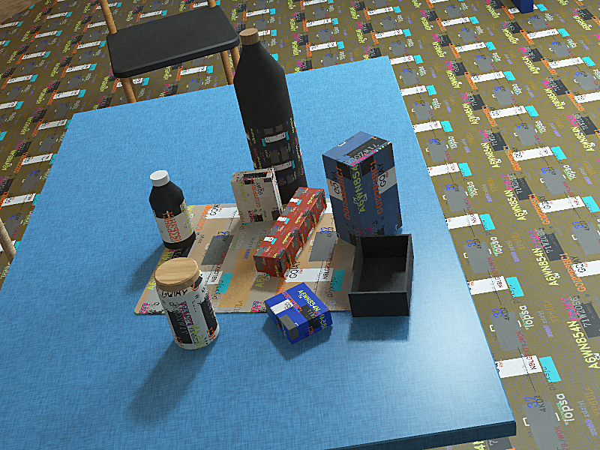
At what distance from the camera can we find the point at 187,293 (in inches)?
43.34

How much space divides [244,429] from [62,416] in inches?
10.55

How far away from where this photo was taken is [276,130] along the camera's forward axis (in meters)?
1.350

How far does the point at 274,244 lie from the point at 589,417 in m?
0.903

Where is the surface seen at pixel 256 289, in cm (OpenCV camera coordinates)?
(-6.9, 10.0, 124.9)

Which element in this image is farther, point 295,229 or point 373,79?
point 373,79

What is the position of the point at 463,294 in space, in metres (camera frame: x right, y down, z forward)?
(0.238, 0.101, 1.158)

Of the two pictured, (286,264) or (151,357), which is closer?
(151,357)

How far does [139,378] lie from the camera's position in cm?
113.5

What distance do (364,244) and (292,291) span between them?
0.469 feet

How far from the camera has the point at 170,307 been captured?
3.653ft

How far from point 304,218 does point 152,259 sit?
275 millimetres

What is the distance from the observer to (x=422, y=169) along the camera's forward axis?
145.0 cm

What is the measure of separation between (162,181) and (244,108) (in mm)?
183

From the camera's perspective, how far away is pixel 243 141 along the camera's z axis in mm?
1662

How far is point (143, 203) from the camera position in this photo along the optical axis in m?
1.528

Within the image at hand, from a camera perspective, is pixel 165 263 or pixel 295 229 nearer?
pixel 165 263

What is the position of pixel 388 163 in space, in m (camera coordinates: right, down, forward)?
(0.137, -0.095, 1.237)

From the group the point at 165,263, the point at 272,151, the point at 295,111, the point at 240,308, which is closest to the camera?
the point at 165,263

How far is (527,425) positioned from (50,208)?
3.647 feet

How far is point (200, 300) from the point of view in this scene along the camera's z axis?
1.121 m

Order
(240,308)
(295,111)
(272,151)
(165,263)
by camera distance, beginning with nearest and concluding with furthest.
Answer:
(165,263)
(240,308)
(272,151)
(295,111)

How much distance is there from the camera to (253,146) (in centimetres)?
138.2
